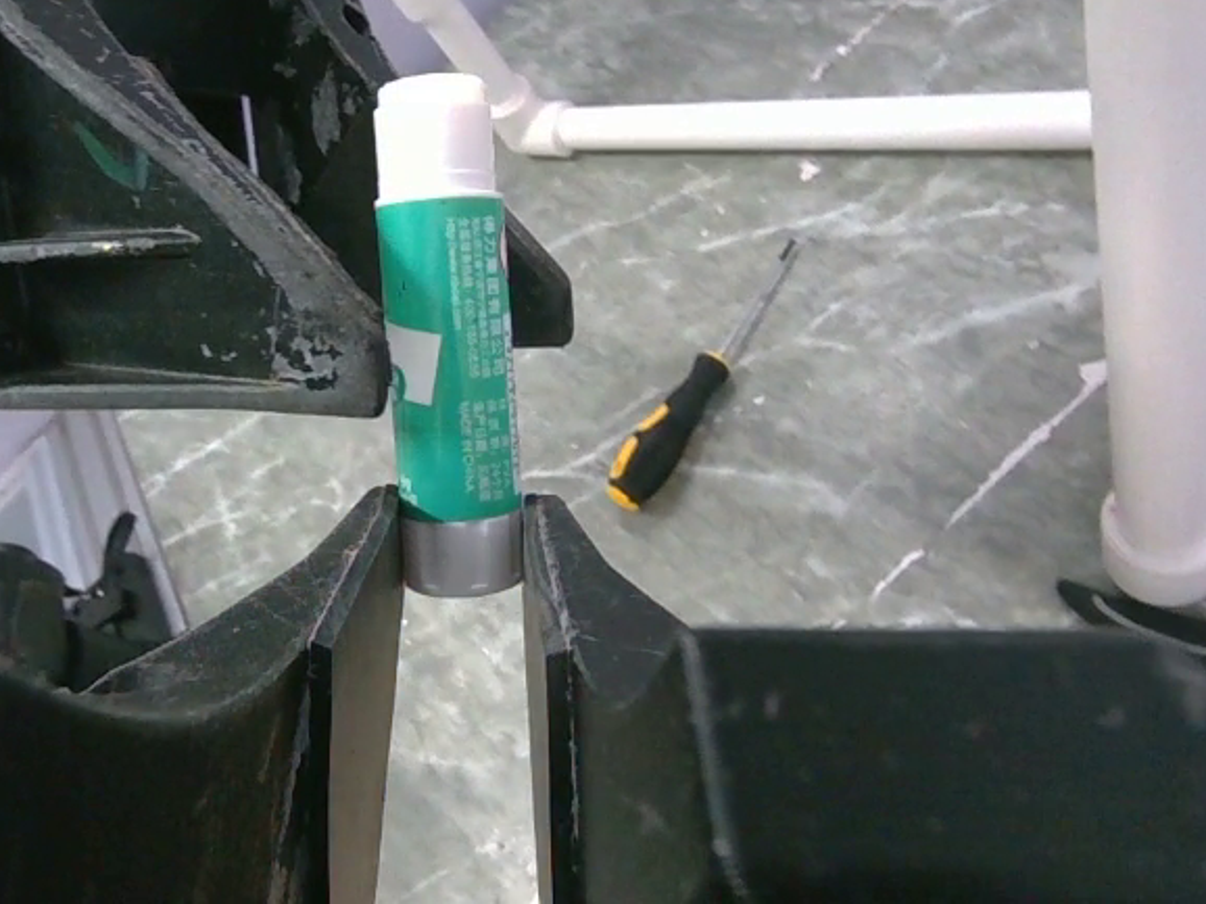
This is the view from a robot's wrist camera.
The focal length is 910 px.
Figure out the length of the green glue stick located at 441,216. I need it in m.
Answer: roughly 0.076 meters
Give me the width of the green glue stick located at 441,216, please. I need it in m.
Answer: roughly 0.018 meters
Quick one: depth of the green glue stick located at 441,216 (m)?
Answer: roughly 0.129 meters
